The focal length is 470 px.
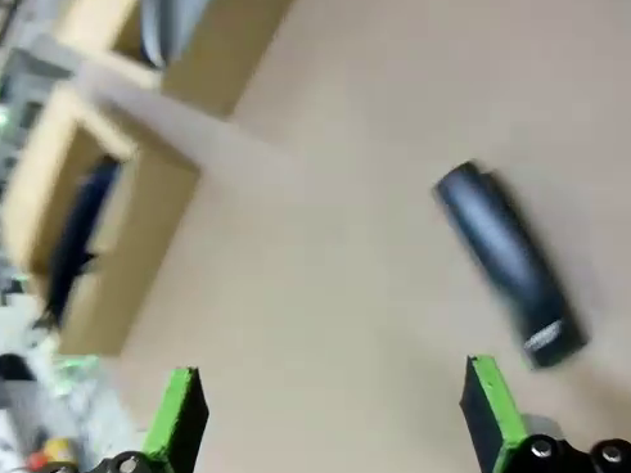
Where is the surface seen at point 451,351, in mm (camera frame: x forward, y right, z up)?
(276, 84, -70)

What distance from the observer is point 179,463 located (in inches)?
4.23

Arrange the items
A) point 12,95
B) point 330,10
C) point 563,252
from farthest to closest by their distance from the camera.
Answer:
1. point 12,95
2. point 330,10
3. point 563,252

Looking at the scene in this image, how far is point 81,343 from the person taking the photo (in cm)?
45.5

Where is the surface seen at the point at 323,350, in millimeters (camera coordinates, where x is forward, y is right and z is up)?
(334, 6, -82)

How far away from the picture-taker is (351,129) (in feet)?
1.170

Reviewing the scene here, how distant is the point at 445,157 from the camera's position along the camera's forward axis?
0.993 feet

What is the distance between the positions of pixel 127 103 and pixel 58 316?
0.311m

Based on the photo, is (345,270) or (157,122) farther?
(157,122)

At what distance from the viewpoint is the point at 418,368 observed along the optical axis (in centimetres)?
28.8

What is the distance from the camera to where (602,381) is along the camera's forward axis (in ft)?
0.711

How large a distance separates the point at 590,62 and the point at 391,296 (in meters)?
0.204

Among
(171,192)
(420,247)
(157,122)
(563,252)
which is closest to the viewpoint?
(563,252)

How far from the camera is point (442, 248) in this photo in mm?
293

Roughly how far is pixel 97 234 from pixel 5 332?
0.407m

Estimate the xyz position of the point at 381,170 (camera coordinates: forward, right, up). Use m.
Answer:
(0.333, 0.047, 0.048)

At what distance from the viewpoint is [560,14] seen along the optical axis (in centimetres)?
26.3

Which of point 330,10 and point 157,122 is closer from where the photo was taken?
point 330,10

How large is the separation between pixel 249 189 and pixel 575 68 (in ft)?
0.922

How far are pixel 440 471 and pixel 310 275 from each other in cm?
17.0

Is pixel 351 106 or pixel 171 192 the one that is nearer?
pixel 351 106

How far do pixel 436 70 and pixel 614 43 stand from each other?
5.10 inches

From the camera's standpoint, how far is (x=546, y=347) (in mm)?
209
